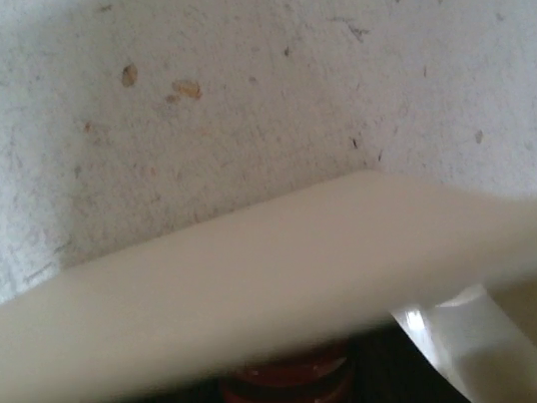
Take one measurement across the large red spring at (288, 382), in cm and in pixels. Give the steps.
True size ≈ 2.6 cm
Opposite edges: (220, 382), (351, 382)
Size in pixels = 351 - 220 = 131 px
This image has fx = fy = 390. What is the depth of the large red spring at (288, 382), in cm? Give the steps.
Distance = focal length * true size / size in pixels = 390 * 2.6 / 131 = 7.7 cm
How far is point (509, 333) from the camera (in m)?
0.104
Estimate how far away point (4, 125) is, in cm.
9.6
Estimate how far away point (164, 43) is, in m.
0.092
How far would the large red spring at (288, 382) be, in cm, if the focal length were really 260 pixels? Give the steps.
Distance = focal length * true size / size in pixels = 260 * 2.6 / 131 = 5.2 cm
